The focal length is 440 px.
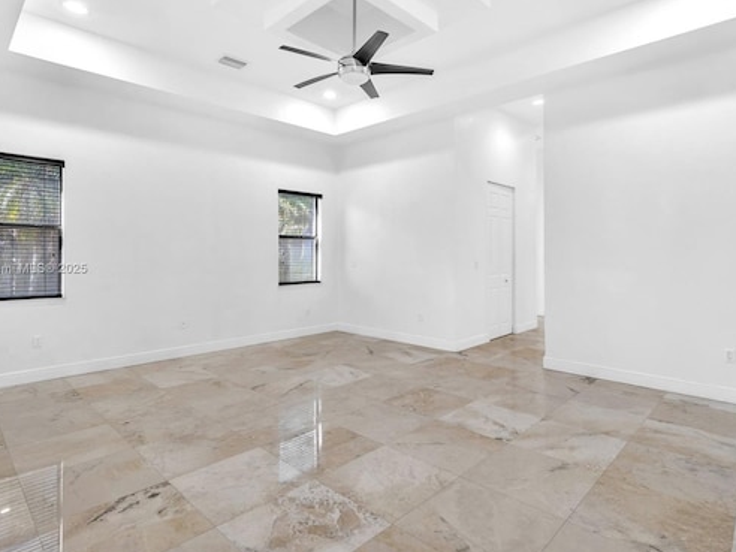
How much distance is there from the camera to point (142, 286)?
5.44 meters

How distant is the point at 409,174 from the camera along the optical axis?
6589mm

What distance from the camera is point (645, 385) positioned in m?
4.47

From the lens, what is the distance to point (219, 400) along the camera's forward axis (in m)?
4.16

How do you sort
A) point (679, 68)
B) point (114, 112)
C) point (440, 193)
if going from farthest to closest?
point (440, 193)
point (114, 112)
point (679, 68)

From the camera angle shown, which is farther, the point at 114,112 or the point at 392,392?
the point at 114,112

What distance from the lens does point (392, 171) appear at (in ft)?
22.3

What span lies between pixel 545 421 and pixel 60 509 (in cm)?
333

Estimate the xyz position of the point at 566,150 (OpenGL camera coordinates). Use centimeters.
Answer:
(226, 144, -498)

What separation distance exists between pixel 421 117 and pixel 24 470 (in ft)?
18.0

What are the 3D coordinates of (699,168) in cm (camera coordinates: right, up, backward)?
(314, 102, -412)

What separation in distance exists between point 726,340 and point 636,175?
5.82 ft

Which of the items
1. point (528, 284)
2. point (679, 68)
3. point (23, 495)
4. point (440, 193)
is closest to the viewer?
point (23, 495)

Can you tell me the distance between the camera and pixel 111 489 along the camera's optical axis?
8.53 ft

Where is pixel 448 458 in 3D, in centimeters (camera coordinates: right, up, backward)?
(54, -122, -298)

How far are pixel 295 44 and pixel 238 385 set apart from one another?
11.6ft

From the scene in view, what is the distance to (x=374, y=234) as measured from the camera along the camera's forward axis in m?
7.09

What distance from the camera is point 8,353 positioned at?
4.54 metres

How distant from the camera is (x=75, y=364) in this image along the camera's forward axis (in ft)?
16.2

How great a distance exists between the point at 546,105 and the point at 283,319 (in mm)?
4699

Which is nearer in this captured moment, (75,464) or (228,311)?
(75,464)

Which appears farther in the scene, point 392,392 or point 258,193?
point 258,193

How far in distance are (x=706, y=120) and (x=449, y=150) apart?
9.46 ft
